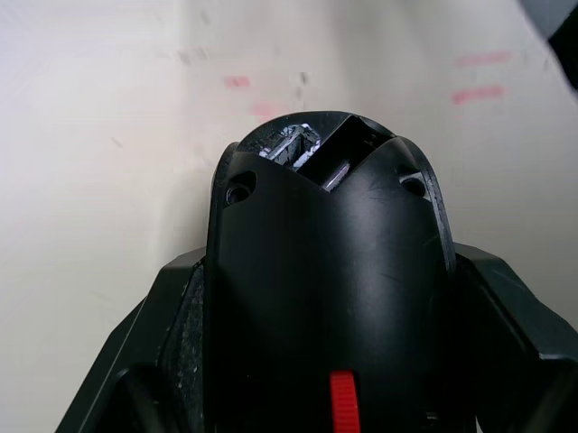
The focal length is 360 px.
depth at pixel (414, 377) (millimetres): 68
distance pixel (367, 99) to pixel (441, 261) (millimetres): 93
point-to-point distance pixel (187, 14)–pixel (336, 245) (millimetres): 172
estimated 3D distance, pixel (349, 234) to pixel (332, 359) (millimetres): 26
pixel (441, 261) observed depth (millimetres): 79
depth at pixel (336, 245) (millimetres): 77
